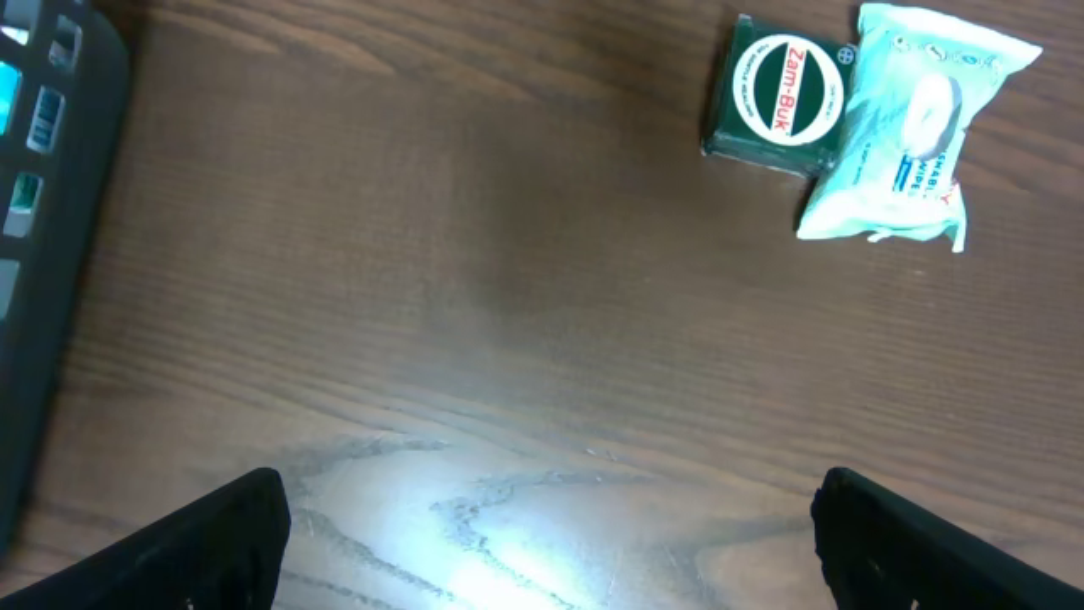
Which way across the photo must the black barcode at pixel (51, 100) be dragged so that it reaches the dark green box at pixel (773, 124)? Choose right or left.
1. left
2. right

2

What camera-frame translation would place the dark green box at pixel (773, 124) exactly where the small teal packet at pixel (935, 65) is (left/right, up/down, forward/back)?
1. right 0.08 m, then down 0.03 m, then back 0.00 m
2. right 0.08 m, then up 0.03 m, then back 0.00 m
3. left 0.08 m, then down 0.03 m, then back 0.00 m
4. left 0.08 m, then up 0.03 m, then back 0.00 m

2

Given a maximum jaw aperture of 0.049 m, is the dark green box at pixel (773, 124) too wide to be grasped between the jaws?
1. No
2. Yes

2

